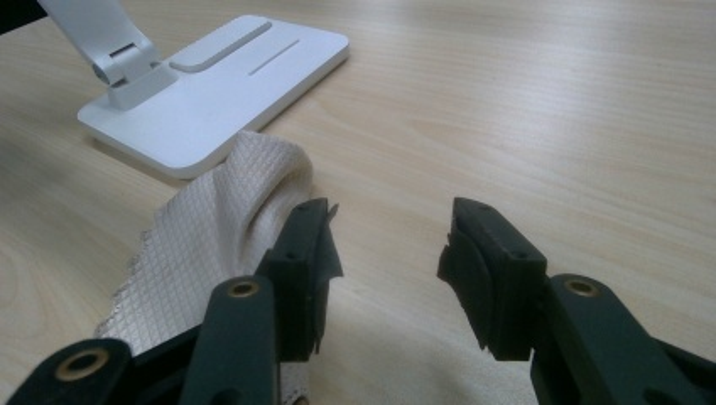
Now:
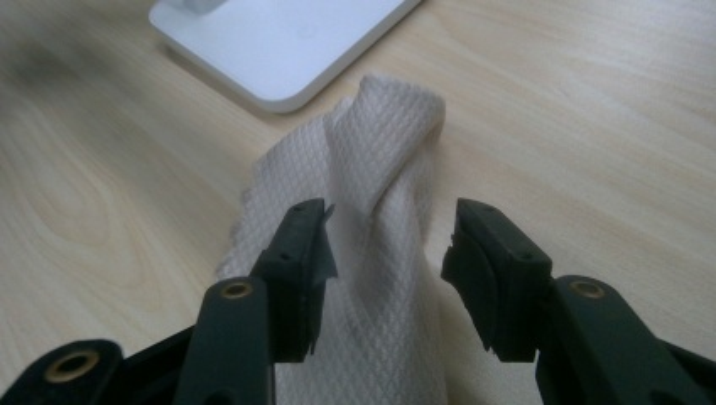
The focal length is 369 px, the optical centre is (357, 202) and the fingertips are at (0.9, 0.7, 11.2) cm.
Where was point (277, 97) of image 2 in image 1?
[183, 165]
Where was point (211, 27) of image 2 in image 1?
[132, 118]
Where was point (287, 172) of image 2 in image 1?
[183, 214]
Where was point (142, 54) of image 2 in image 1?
[70, 147]
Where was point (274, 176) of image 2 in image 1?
[172, 218]
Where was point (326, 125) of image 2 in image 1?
[214, 175]
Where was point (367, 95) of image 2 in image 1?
[238, 146]
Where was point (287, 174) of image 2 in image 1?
[183, 215]
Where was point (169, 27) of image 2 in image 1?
[95, 122]
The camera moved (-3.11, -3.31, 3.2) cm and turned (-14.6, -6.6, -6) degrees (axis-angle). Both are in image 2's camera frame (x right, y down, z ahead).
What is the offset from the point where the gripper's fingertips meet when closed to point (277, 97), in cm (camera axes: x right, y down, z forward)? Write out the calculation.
Same point in image 1: (183, 165)
Lens distortion: small
Without the rotation = (183, 165) rotated by (14.6, 6.6, 6) degrees = (233, 53)
Parallax in x = 233 - 277 = -44 px
Pixels from centre = 233 - 357 = -124 px
Depth = (focal length * move right - pixels from centre * move ahead) / parallax = (369 * (-3.11) - (-124) * 3.2) / (-44) = (-1147.59 - (-396.8)) / (-44) = -750.79 / (-44) = 17.1 cm
Right of the camera = (x - centre x) * depth / focal length = (277 - 357) * 17.1 / 369 = -3.7 cm
Down from the camera = (y - centre y) * depth / focal length = (97 - 202) * 17.1 / 369 = -4.9 cm
From the fingertips = (right, down, depth) - fingertips = (-3.7, -4.9, 17.1) - (0.9, 0.7, 11.2) = (-4.6, -5.6, 5.9) cm
Between the fingers? no
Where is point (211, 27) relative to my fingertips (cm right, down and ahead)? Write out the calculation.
Same point in image 1: (132, 118)
Lens distortion: small
Without the rotation = (132, 118) rotated by (14.6, 6.6, 6) degrees = (183, -3)
Parallax in y = -3 - 27 = -30 px
Pixels from centre = -3 - 202 = -205 px
Depth = (focal length * move down - pixels from centre * move ahead) / parallax = (369 * (-3.31) - (-205) * 3.2) / (-30) = (-1221.39 - (-656)) / (-30) = -565.39 / (-30) = 18.8 cm
Right of the camera = (x - centre x) * depth / focal length = (211 - 357) * 18.8 / 369 = -7.4 cm
Down from the camera = (y - centre y) * depth / focal length = (27 - 202) * 18.8 / 369 = -8.9 cm
From the fingertips = (right, down, depth) - fingertips = (-7.4, -8.9, 18.8) - (0.9, 0.7, 11.2) = (-8.3, -9.6, 7.6) cm
Between the fingers? no
